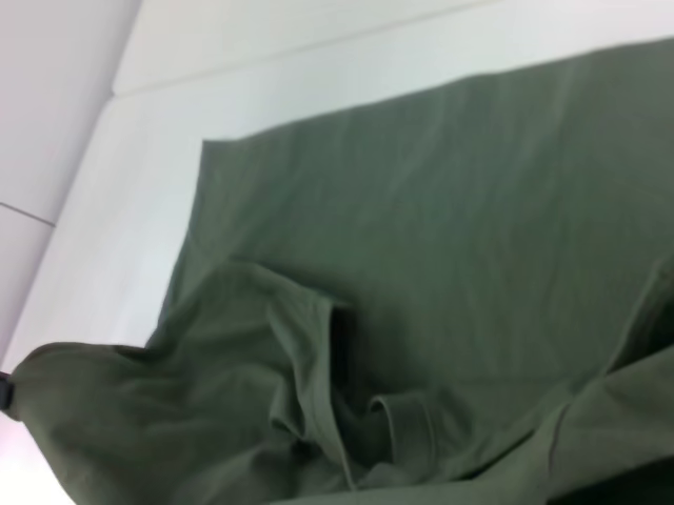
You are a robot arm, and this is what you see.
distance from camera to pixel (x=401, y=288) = 0.439 m
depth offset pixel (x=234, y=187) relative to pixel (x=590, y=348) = 0.278 m
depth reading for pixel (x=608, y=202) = 0.363 m
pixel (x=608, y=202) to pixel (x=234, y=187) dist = 0.362 m
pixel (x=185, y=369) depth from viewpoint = 0.537 m
